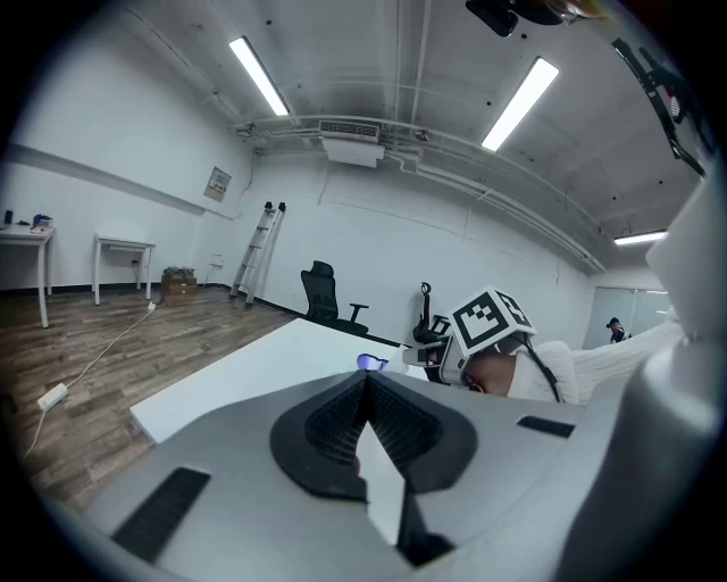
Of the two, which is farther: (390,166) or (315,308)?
(390,166)

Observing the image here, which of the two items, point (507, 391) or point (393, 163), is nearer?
point (507, 391)

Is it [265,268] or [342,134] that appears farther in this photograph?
[265,268]

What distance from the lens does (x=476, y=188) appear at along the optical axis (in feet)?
6.899

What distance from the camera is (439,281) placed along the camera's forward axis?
104.86 inches

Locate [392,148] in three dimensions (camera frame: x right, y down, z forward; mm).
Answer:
(410, -2097, 2086)

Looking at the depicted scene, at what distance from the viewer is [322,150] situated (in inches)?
103.87

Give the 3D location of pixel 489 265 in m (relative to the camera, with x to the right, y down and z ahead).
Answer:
(2.134, -0.437, 2.563)

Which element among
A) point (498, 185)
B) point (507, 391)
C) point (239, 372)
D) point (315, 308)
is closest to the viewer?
point (507, 391)

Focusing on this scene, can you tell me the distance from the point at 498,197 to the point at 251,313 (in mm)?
4187

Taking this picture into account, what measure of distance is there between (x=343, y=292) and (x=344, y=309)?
11.24 inches

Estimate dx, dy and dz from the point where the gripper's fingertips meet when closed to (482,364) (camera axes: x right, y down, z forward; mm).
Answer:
(123, 29, 52)

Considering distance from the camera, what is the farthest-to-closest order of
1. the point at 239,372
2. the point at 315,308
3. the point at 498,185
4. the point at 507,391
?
1. the point at 498,185
2. the point at 315,308
3. the point at 239,372
4. the point at 507,391

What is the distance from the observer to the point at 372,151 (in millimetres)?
2110

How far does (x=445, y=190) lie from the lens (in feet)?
8.481

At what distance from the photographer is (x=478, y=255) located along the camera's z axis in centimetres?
257.6

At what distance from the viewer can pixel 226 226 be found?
2.804 metres

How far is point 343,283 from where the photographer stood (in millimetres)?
2812

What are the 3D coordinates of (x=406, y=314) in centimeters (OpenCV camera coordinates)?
(67.6, 38.3, 274.1)

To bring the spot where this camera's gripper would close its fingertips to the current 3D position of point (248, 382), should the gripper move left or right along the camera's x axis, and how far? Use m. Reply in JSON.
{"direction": "left", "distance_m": 0.224}

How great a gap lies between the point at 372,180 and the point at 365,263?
4.878 feet

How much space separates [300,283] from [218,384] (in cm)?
281.0

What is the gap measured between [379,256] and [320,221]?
3.922ft

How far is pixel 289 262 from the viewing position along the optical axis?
2.882 meters

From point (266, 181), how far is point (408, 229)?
2.965 metres

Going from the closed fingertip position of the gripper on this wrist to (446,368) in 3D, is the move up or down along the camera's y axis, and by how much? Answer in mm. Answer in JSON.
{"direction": "down", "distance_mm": 39}

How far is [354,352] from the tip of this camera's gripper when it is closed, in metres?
0.438
